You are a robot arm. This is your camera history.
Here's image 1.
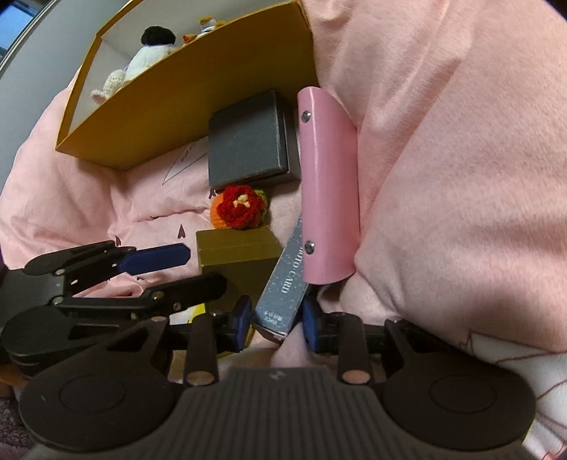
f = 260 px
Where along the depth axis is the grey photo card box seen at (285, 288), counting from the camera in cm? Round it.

13 centimetres

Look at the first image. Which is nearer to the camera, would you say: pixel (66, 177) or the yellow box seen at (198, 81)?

the yellow box seen at (198, 81)

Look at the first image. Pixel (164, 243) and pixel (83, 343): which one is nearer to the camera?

pixel (83, 343)

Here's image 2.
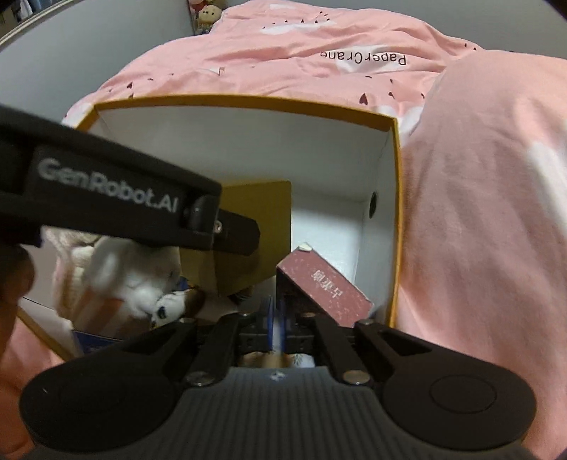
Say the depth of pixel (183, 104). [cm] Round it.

20 centimetres

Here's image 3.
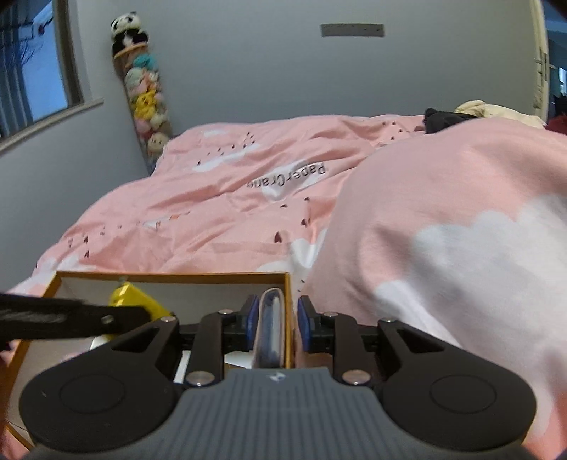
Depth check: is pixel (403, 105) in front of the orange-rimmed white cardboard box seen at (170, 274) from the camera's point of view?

no

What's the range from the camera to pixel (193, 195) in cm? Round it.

56 centimetres

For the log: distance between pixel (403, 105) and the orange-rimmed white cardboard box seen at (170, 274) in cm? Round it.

185 centimetres

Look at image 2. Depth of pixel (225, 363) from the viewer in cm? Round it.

6 centimetres

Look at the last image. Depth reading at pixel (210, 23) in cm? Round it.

130 centimetres

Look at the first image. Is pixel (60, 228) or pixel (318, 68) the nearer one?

pixel (318, 68)

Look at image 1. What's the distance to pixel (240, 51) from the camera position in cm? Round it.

15 centimetres

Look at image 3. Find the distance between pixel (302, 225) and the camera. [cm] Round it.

35 centimetres

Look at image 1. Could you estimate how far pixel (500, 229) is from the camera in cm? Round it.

6 centimetres

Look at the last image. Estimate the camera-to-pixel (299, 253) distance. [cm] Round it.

32 centimetres

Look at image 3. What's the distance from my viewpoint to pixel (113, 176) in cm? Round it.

147 centimetres

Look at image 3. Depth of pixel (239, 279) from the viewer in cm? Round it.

22 centimetres

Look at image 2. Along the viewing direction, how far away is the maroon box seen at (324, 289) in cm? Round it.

12 centimetres

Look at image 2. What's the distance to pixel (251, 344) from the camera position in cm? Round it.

9 centimetres

